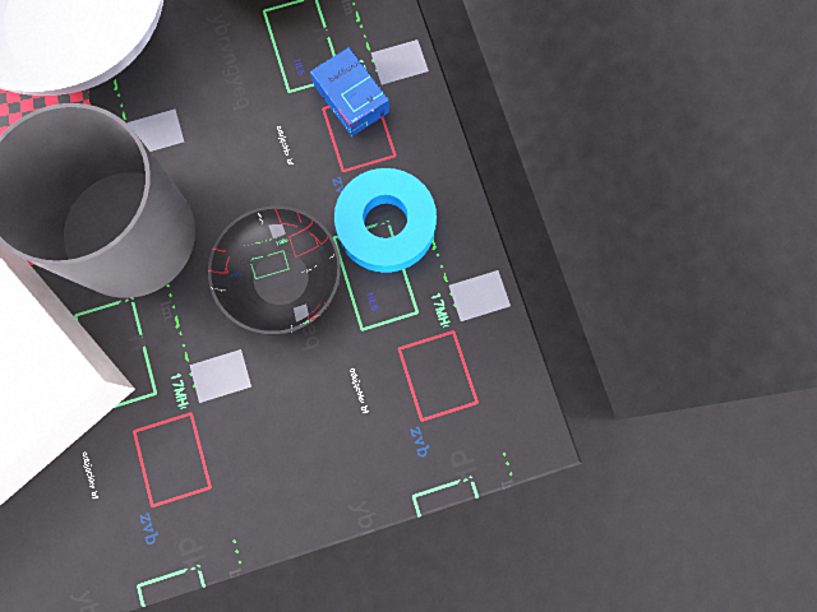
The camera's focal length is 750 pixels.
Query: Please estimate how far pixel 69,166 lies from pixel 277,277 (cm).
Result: 15.7
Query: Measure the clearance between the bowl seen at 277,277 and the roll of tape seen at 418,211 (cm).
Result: 0.6
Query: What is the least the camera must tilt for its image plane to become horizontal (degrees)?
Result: 11
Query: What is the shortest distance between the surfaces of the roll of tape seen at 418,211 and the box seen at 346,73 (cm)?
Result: 3.7
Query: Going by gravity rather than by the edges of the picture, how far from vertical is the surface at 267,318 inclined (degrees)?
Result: 53
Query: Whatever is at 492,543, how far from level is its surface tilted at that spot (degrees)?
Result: 0
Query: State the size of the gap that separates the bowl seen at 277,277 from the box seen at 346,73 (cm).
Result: 7.4
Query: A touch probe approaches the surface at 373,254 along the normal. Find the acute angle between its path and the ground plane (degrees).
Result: 90
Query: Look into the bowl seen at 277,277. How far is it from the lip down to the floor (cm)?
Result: 2.6
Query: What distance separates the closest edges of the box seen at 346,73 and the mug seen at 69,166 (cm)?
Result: 12.6
